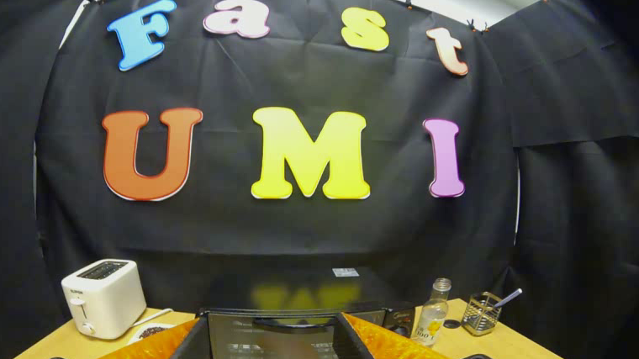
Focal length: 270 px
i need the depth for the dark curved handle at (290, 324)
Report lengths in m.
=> About 0.291 m.
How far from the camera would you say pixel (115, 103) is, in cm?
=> About 59.8 cm.
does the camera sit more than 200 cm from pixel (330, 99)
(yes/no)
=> No.
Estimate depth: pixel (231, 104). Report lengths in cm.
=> About 71.0 cm.
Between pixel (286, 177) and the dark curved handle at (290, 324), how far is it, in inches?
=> About 18.8 in.
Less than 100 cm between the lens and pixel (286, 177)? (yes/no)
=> Yes.
